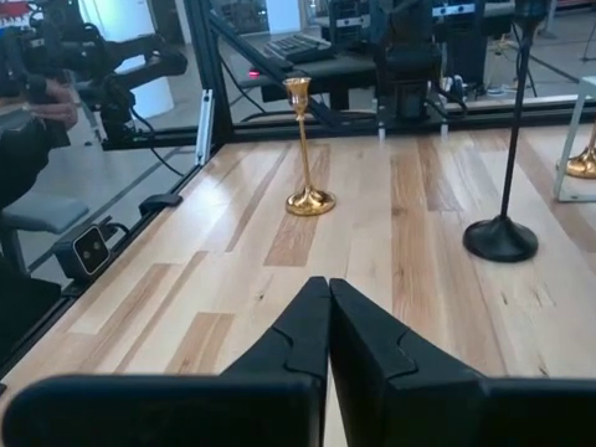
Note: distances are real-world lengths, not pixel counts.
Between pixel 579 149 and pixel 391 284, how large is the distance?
0.386 metres

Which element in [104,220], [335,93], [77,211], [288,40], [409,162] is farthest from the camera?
[288,40]

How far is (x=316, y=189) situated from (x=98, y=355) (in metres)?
0.348

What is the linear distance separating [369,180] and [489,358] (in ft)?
1.080

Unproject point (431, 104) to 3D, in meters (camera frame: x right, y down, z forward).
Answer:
(0.238, -0.212, 0.726)

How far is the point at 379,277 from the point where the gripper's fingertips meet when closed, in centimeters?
29.2

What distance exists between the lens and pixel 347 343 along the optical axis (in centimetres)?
7.9

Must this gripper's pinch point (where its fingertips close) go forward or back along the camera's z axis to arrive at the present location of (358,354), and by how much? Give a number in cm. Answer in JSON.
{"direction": "back", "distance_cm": 3.7}

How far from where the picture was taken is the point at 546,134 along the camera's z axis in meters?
0.647

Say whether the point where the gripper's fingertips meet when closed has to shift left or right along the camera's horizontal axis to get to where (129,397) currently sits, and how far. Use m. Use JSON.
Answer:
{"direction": "left", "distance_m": 0.023}

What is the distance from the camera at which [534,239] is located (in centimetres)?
40.6

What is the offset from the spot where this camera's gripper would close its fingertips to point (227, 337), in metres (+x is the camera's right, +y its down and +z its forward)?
(-0.069, 0.078, 0.236)

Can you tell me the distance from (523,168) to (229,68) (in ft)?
1.716

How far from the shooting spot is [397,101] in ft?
2.360

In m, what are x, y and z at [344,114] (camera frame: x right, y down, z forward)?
(0.093, -0.219, 0.817)

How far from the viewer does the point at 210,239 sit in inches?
19.34

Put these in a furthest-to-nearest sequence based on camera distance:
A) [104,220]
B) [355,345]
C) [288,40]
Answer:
1. [288,40]
2. [104,220]
3. [355,345]

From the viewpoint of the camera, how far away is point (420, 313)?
343 mm

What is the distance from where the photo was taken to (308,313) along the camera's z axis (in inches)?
3.16

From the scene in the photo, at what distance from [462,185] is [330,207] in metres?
0.177

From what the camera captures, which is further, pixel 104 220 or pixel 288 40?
pixel 288 40

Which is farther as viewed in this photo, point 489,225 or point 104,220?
point 104,220

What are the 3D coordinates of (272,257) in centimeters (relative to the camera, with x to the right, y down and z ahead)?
(-2.8, 3.7, 44.1)

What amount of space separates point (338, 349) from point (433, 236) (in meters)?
0.382

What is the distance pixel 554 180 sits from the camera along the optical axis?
51.6 cm

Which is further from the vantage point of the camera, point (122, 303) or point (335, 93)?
point (335, 93)

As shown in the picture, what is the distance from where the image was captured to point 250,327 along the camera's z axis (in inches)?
13.88
